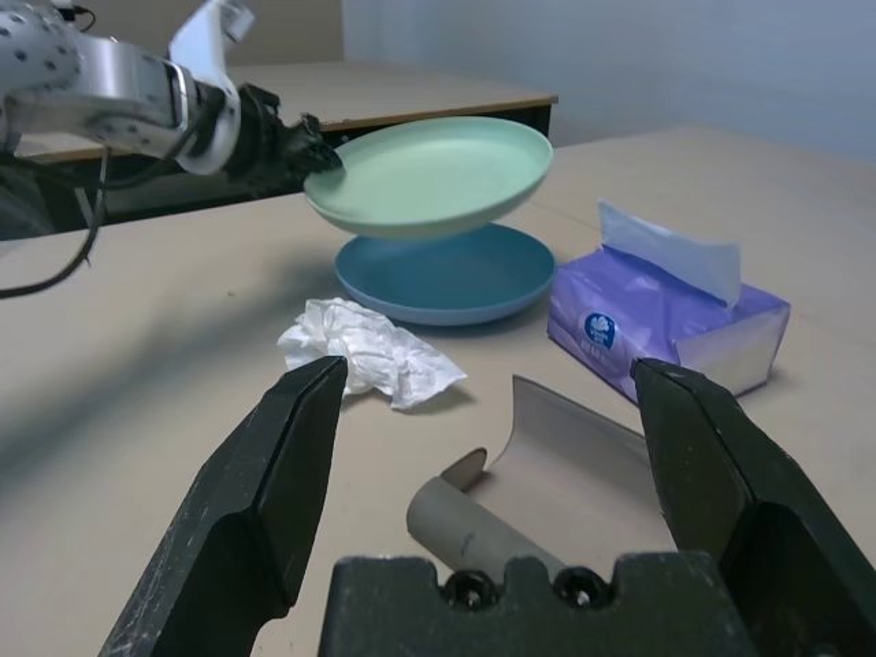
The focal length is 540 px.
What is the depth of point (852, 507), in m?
0.270
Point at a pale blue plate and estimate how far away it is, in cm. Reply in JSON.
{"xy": [475, 277], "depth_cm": 48.0}
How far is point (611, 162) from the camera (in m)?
0.864
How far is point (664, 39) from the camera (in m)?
1.453
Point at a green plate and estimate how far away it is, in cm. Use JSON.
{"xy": [440, 177], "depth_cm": 45.5}
